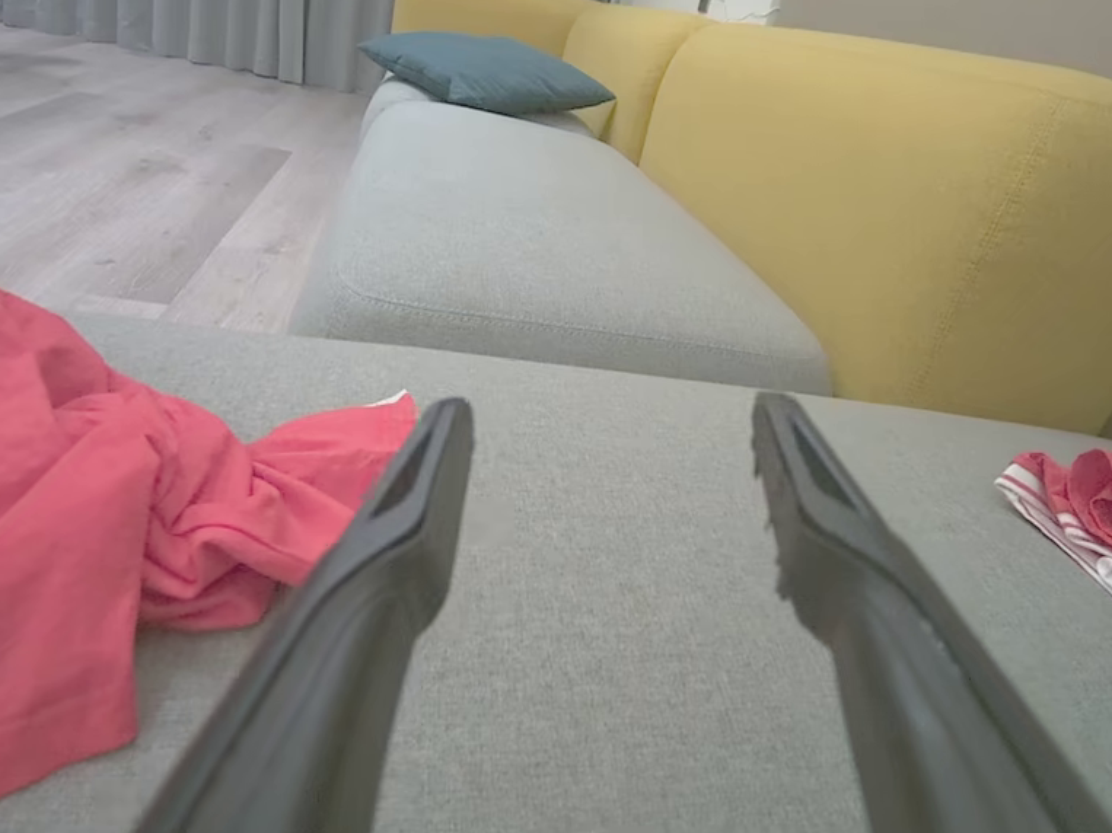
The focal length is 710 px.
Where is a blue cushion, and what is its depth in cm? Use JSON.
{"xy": [494, 74], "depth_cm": 164.4}
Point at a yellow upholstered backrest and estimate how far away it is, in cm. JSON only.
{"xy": [961, 198], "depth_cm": 70.0}
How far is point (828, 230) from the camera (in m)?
0.902
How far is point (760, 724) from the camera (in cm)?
25.9
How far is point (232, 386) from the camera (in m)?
0.381
